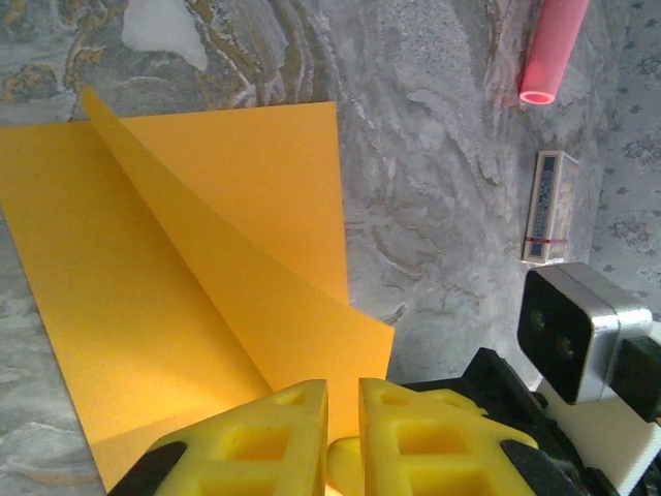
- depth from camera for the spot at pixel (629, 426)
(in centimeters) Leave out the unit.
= 14.1
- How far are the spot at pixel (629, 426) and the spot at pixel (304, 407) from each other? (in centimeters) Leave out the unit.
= 13.2
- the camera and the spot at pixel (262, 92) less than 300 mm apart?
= Yes.
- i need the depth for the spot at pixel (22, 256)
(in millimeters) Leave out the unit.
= 84
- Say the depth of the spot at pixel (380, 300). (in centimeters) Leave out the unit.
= 18.7
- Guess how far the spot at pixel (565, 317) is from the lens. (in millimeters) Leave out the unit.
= 146
